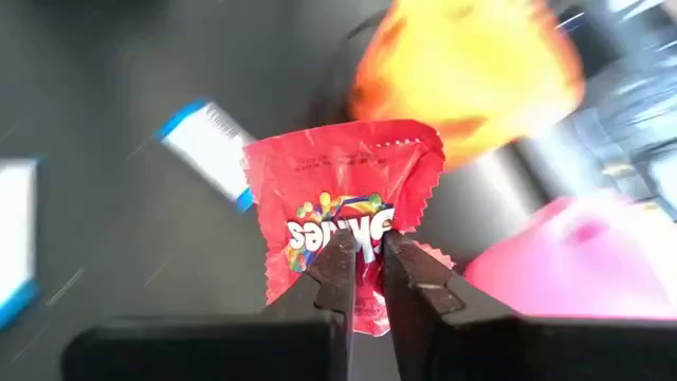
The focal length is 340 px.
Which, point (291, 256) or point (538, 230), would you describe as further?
point (538, 230)

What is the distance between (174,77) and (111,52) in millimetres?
48

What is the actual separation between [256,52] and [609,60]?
2831 millimetres

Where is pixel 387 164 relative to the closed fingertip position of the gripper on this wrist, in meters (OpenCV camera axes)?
(0.006, -0.027, 0.004)

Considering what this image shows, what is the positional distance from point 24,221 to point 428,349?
237 mm

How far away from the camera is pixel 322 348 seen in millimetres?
34

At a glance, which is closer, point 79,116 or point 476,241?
point 79,116

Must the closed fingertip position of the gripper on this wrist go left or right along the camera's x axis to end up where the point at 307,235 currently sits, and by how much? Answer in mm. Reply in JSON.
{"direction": "left", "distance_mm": 21}

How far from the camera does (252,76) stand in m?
0.318

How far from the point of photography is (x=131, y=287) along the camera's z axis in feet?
0.701

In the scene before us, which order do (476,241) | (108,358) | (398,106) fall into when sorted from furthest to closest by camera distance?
1. (476,241)
2. (398,106)
3. (108,358)

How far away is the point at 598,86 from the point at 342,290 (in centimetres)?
303.9

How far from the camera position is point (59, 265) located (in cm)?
20.3

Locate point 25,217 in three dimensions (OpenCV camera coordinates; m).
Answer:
(-0.182, 0.017, 0.197)

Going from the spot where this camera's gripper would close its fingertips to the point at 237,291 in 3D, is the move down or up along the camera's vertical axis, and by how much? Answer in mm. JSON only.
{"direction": "down", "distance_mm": 53}

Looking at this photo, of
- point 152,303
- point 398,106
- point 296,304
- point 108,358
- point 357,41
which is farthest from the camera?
point 357,41

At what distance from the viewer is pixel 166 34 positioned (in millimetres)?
297

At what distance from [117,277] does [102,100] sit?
0.435 feet

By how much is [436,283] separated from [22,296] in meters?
0.230

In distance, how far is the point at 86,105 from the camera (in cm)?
24.5

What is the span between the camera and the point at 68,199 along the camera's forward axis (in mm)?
218

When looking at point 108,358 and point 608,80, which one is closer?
point 108,358

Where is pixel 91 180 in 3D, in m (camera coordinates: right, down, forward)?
(-0.166, -0.006, 0.228)

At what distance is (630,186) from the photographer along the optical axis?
2397 millimetres

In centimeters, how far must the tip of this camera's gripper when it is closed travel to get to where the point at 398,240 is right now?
1.7

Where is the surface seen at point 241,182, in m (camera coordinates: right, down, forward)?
(-0.077, -0.005, 0.273)

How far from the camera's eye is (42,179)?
0.709ft
